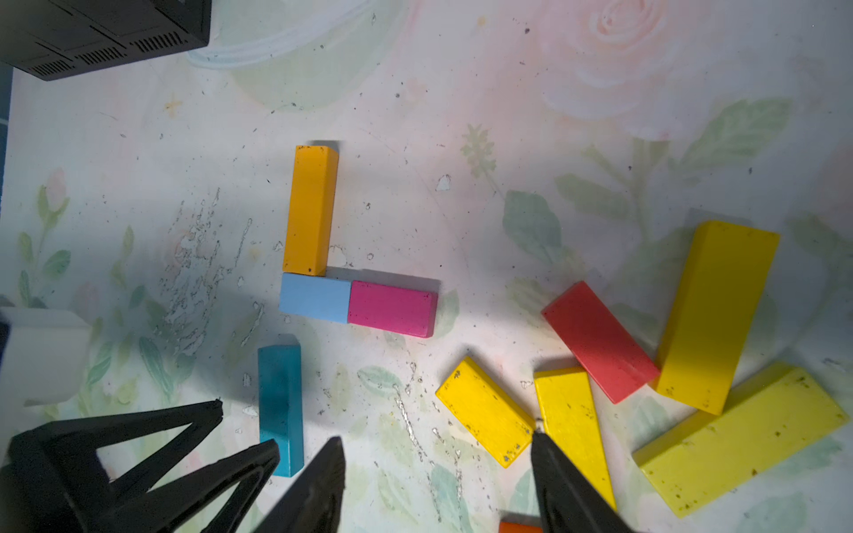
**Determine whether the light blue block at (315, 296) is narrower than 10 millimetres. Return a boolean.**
False

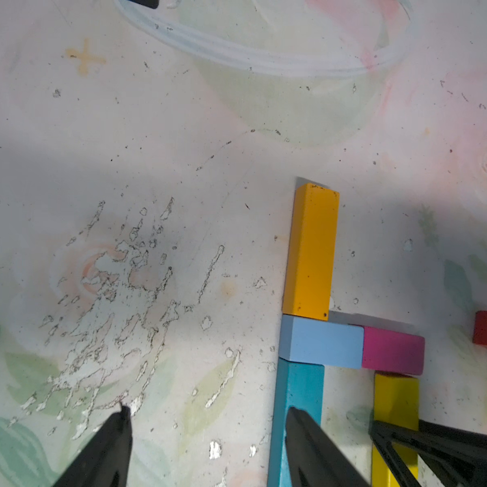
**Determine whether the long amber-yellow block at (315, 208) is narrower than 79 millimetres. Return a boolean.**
True

